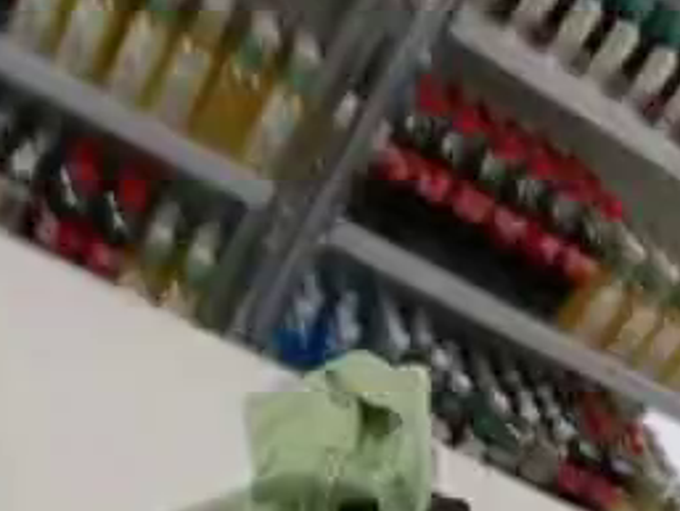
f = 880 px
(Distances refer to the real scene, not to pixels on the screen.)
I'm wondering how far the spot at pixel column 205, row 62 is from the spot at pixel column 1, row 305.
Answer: 2.7 ft
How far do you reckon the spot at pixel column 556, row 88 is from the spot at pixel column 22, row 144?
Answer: 2.7 ft
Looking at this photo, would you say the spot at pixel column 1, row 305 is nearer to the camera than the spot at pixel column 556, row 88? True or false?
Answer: true
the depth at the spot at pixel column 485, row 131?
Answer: 4.5 ft
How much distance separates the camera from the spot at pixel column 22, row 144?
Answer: 4.4 ft
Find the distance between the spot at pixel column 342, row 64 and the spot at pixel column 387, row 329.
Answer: 1.4 ft
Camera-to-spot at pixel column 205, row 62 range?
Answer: 4.1 ft
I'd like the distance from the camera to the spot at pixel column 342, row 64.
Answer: 4.2 ft
